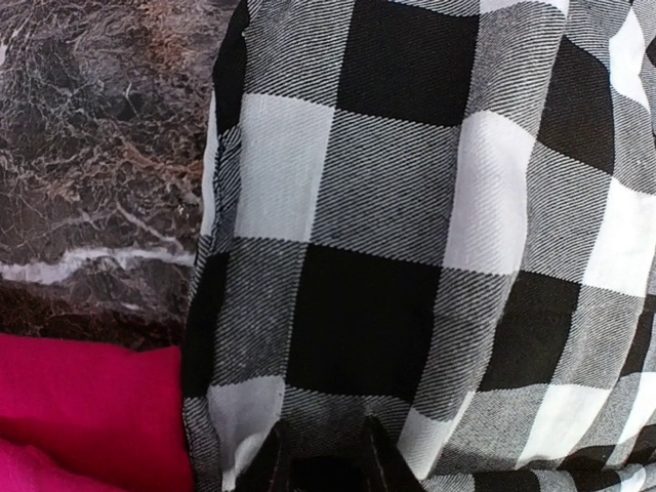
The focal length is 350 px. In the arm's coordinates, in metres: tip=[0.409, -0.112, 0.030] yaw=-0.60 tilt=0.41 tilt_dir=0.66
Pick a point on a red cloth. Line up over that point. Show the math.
Red cloth: pixel (98, 405)
Going straight down, the gripper lands at: (325, 427)
Offset right in the image ≈ -0.061 m
Offset up in the image ≈ 0.015 m
Image right, in the arm's axes = (cos(yaw), sin(yaw)) = (cos(-0.60), sin(-0.60)) = (0.825, -0.565)
Image up, in the arm's axes = (-sin(yaw), cos(yaw)) = (0.565, 0.825)
Move = offset right · image right + offset up · image up = -0.061 · (0.825, -0.565) + 0.015 · (0.565, 0.825) = (-0.042, 0.047) m
Target = tip + move = (0.409, -0.112) + (-0.042, 0.047) = (0.367, -0.065) m
Length of the move = √((-0.042)² + 0.047²) = 0.063 m
Lined up before moving (within 0.02 m)? 0.063 ≥ 0.02, so no
